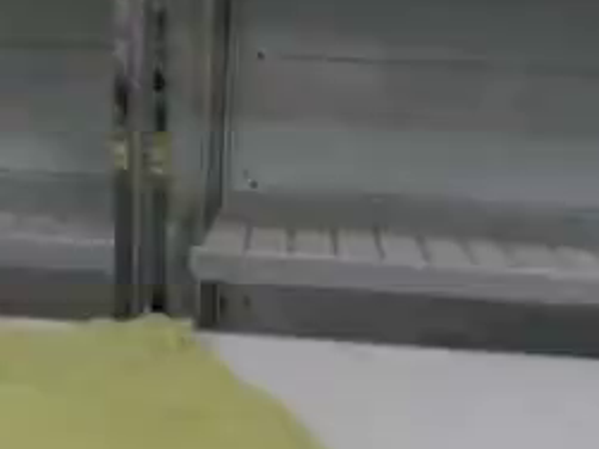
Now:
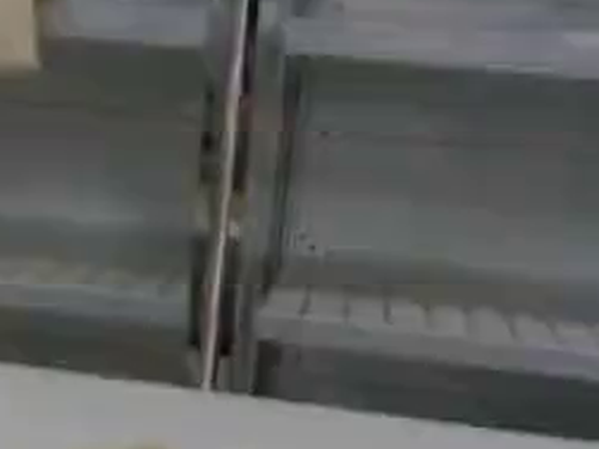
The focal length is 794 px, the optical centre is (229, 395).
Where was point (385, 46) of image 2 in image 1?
out of view
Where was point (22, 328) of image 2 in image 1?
out of view
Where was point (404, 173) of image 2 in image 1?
[346, 96]
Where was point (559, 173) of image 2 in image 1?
[510, 88]
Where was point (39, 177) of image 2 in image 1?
out of view
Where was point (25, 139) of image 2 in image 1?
out of view
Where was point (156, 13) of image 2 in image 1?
out of view
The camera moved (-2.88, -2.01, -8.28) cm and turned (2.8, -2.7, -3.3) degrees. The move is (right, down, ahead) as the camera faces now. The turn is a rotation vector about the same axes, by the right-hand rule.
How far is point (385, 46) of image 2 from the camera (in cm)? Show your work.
Match in image 1: out of view, so can't triangulate
Estimated depth ≈ 93.5 cm
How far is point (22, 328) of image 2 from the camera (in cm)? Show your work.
Match in image 1: out of view, so can't triangulate
Estimated depth ≈ 152.2 cm
